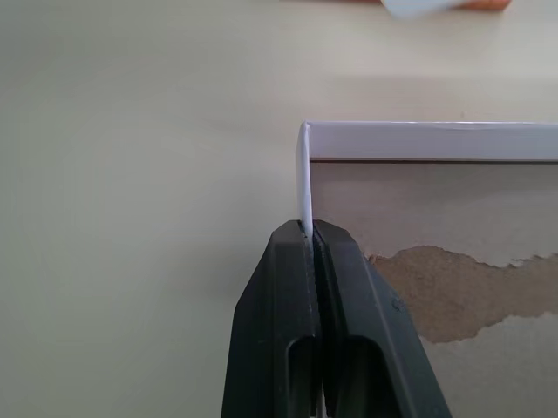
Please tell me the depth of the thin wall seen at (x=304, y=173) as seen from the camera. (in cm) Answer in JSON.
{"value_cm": 10.1}
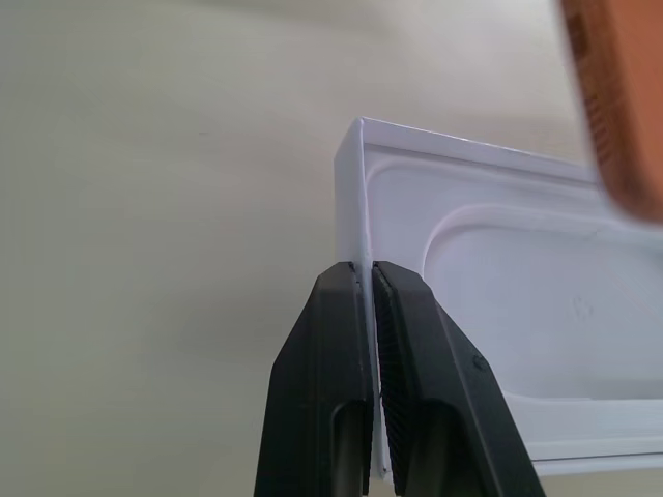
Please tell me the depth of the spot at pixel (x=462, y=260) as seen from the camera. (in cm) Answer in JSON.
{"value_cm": 12.1}
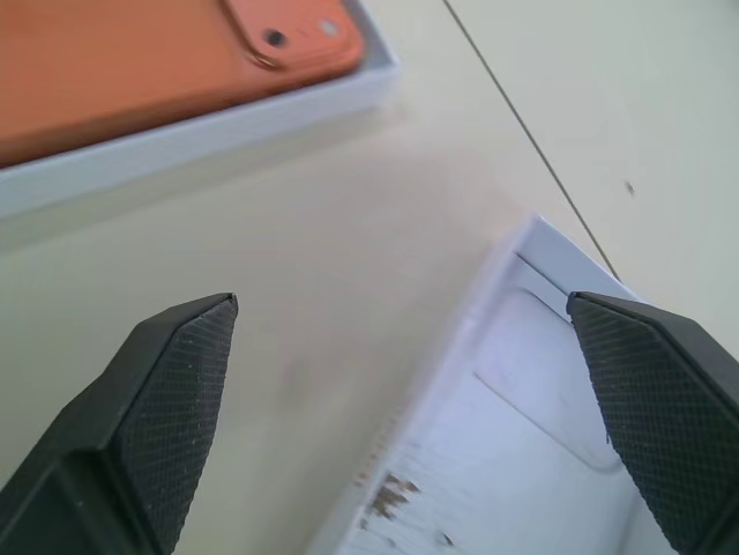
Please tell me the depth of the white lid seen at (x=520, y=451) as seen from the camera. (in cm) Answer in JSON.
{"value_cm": 16.3}
